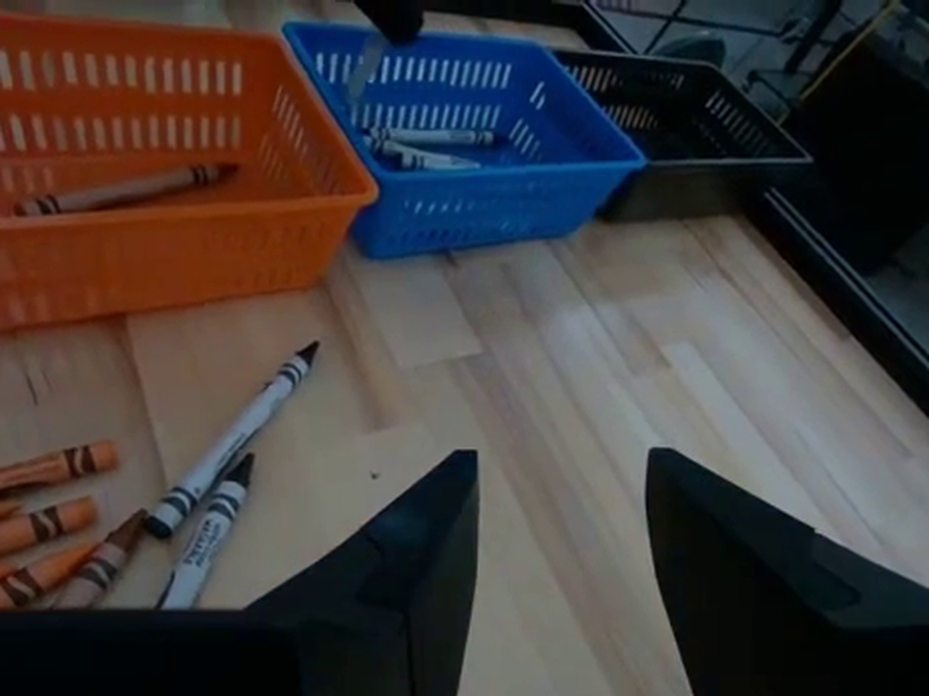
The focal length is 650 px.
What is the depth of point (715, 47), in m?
0.511
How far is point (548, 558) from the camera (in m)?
0.238
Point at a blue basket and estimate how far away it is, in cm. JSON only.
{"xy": [456, 81], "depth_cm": 36.3}
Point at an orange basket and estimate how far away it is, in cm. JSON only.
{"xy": [19, 107], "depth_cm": 25.0}
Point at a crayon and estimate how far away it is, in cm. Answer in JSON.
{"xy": [175, 508], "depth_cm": 19.6}
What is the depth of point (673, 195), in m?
0.384
